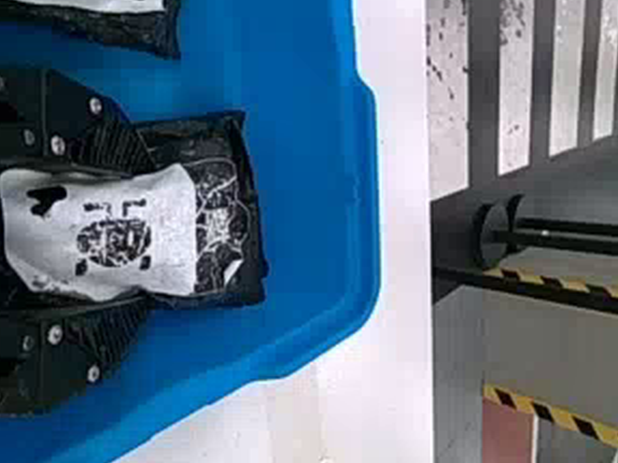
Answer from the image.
Of the surface at column 384, row 190 and the surface at column 520, row 108, the one with the larger depth is the surface at column 520, row 108.
The surface at column 558, row 345 is at a depth of 2.17 m.
Out of the surface at column 554, row 9 and the surface at column 487, row 207, closest to the camera is the surface at column 487, row 207.
The range from the camera to the surface at column 138, row 410 is 0.16 m.
Seen from the camera, the surface at column 255, row 115 lies at a depth of 0.25 m.
